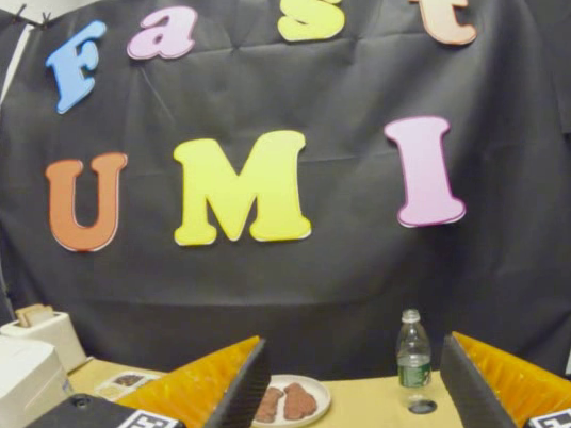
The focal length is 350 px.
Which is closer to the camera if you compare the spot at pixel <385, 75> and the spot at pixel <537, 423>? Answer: The spot at pixel <537, 423>
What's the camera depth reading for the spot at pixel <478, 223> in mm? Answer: Approximately 784 millimetres
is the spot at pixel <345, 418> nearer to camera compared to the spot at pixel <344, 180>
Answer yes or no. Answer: Yes
